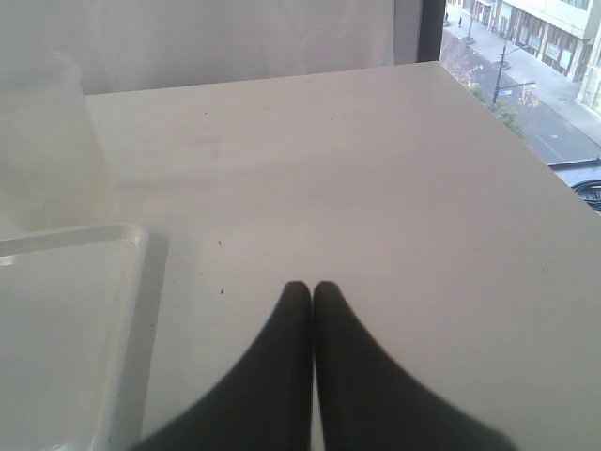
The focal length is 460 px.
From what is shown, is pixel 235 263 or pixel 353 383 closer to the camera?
pixel 353 383

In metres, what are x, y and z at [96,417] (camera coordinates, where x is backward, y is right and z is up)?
(-0.280, -0.122, -0.129)

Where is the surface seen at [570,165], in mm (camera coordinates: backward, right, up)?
(-1876, 1088, 148)

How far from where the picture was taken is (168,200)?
0.476m

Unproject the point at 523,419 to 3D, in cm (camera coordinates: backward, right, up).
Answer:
(-26.4, 12.7, -12.3)

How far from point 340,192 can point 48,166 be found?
0.266 m

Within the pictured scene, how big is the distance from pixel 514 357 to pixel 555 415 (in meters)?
0.041

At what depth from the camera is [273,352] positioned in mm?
83

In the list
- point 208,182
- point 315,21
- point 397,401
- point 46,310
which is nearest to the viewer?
point 397,401

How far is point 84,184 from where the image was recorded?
1.406 feet

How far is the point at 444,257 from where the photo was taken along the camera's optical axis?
1.242ft

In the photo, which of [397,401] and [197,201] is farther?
[197,201]

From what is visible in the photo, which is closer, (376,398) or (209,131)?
(376,398)

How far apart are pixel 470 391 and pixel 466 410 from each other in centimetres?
1.3

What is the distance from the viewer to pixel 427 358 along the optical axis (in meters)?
0.301

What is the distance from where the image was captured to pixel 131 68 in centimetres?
79.6

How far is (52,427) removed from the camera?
277 mm

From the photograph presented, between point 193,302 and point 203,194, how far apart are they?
0.504 ft

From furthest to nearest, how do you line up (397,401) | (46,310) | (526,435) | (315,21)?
1. (315,21)
2. (46,310)
3. (526,435)
4. (397,401)

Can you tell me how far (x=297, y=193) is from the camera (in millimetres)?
474

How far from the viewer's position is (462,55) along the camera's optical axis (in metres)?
1.876

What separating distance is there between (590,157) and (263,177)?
185.2 centimetres

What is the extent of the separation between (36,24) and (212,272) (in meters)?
0.606
